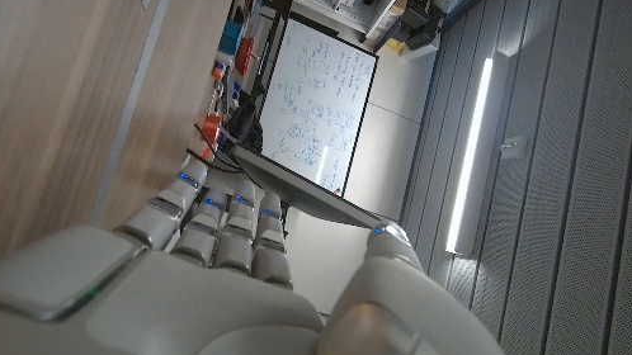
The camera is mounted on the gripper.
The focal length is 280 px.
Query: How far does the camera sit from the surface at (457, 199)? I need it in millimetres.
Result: 1915
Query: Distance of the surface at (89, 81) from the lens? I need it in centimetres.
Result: 17.7
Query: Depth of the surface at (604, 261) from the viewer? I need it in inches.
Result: 49.5
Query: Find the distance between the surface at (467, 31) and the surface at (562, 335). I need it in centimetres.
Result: 214.1
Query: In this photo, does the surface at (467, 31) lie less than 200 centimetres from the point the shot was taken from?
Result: no
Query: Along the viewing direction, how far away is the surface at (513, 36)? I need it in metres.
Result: 2.102
